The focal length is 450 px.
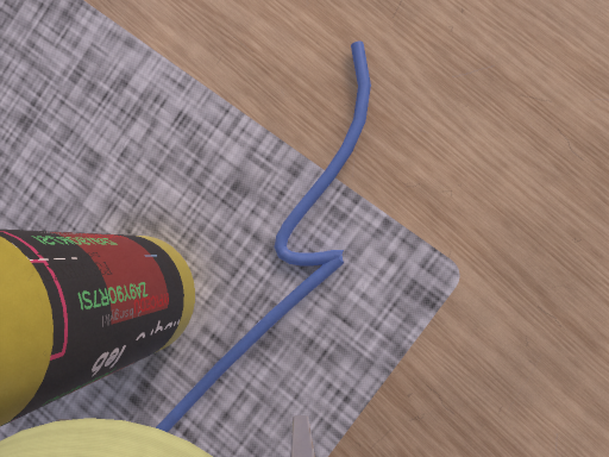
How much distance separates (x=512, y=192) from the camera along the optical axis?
0.23 metres

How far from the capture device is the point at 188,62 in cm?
26.2

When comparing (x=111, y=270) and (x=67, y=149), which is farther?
(x=67, y=149)

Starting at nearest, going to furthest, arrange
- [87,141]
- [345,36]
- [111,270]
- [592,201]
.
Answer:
[111,270] → [592,201] → [345,36] → [87,141]

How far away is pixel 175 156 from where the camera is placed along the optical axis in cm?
26.0

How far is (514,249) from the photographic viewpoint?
0.23 m

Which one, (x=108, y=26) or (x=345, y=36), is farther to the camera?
(x=108, y=26)

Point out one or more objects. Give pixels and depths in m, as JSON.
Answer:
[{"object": "bottle", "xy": [82, 311], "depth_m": 0.158}]

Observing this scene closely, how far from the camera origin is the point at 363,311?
0.24 m

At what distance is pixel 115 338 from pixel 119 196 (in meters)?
0.11

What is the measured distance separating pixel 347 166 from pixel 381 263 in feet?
0.18

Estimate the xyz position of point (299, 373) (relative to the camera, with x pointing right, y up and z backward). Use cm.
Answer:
(-0.3, -7.8, -24.3)

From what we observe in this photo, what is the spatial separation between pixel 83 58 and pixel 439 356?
0.27 m

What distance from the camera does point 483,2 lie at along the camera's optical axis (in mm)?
236

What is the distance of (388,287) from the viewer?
237mm

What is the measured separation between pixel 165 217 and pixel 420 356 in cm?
16.0

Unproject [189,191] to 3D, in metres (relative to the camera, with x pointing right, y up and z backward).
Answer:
(-0.066, 0.021, -0.257)

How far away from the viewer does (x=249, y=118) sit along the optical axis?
0.25 meters
